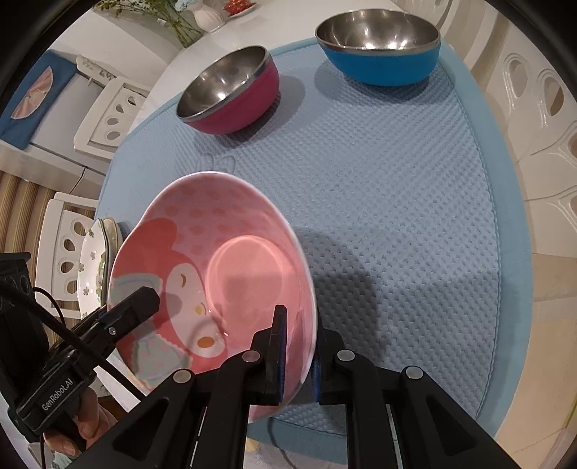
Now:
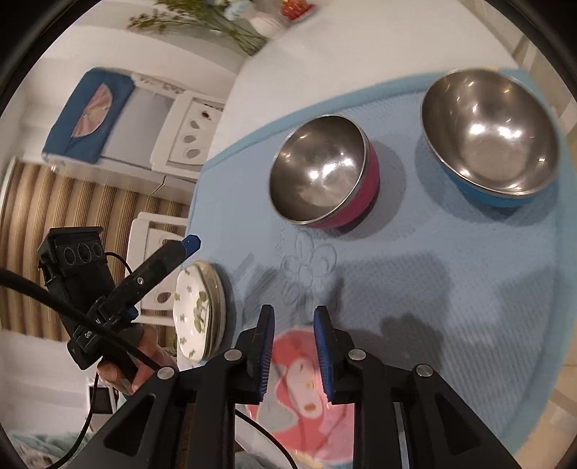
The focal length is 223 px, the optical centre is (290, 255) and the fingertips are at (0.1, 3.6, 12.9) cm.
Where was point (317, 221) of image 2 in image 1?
[215, 106]
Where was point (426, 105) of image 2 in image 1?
[323, 26]
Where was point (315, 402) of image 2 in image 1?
[212, 335]
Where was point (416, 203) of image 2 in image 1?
[315, 103]
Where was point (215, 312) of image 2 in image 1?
[111, 260]
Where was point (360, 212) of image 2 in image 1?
[259, 115]
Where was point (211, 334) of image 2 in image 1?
[106, 287]
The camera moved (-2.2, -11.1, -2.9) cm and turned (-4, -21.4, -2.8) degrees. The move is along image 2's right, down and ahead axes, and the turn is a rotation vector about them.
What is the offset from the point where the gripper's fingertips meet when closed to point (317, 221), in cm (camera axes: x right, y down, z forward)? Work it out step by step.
Same point in image 1: (215, 106)
Lens distortion: too large to triangulate
Estimated depth ~ 18.3 cm
Right of the camera = (x - centre x) * depth / focal length = (317 - 290) * 18.3 / 223 = 2.2 cm
Down from the camera = (y - centre y) * depth / focal length = (221 - 255) * 18.3 / 223 = -2.8 cm
Offset = (right, down, depth) - fingertips = (2.2, -2.8, 18.3) - (0.1, 3.6, 12.9) = (2.1, -6.4, 5.4) cm
Between the fingers? no
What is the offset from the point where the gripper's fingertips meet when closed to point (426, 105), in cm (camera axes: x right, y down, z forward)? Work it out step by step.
Same point in image 1: (323, 26)
Lens distortion: too large to triangulate
Estimated depth ~ 11.7 cm
Right of the camera ~ 10.5 cm
Down from the camera ~ -11.6 cm
Offset = (right, down, depth) - fingertips = (10.5, -11.6, 11.7) - (0.1, 3.6, 12.9) = (10.4, -15.2, -1.2) cm
Between the fingers? no
